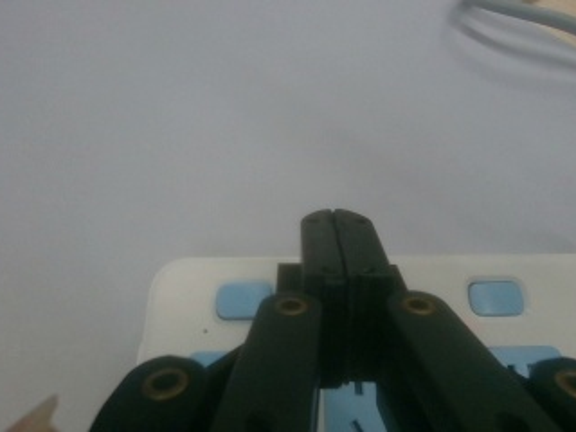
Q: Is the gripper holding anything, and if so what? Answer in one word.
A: Nothing
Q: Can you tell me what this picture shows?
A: A closed black gripper is above a white object with light blue rounded panels, lying on a plain pale surface with a grey cable in the top right corner.
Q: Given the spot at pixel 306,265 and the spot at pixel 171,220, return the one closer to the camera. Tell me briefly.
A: Going with the spot at pixel 306,265.
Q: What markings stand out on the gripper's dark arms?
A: Brass-coloured rings
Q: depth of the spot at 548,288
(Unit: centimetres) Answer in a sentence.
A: It's 13.1 cm away.
